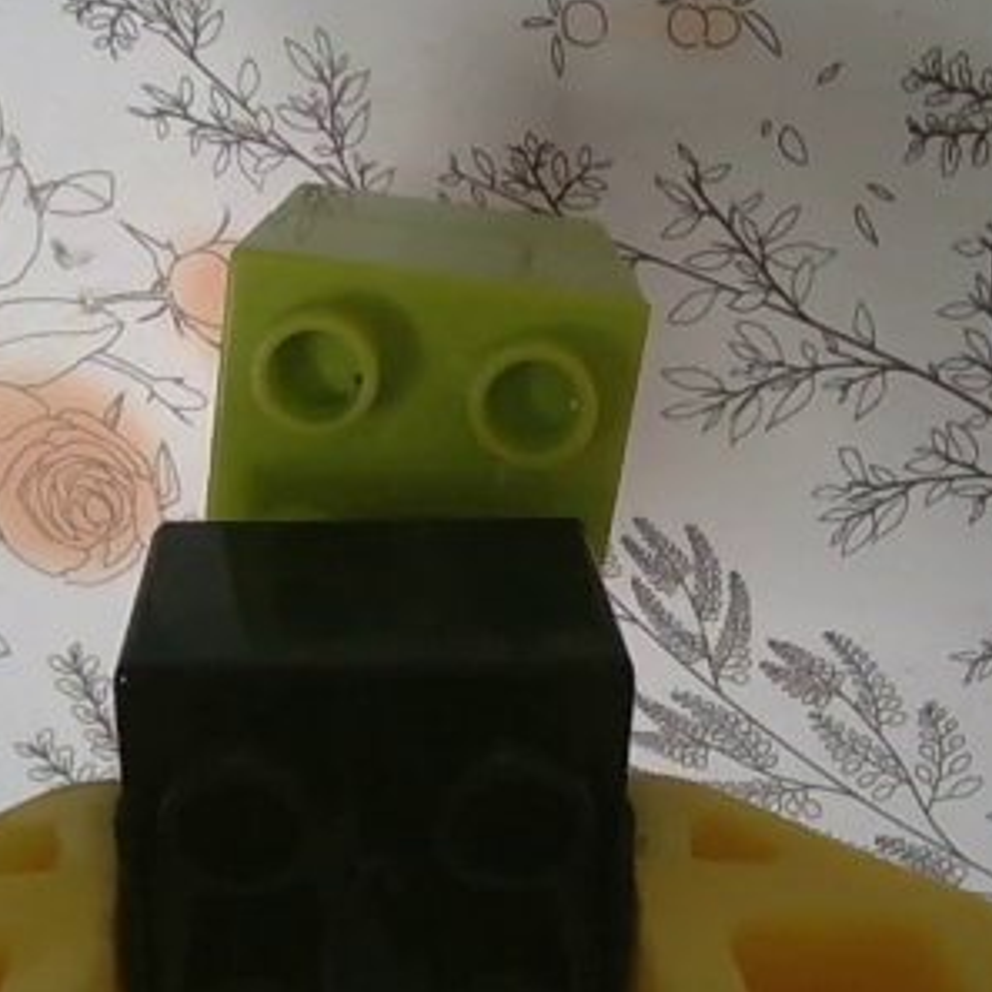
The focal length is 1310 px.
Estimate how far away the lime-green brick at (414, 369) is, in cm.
9.8
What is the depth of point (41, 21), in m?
0.170
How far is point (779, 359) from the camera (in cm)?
17.3
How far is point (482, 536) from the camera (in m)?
0.096
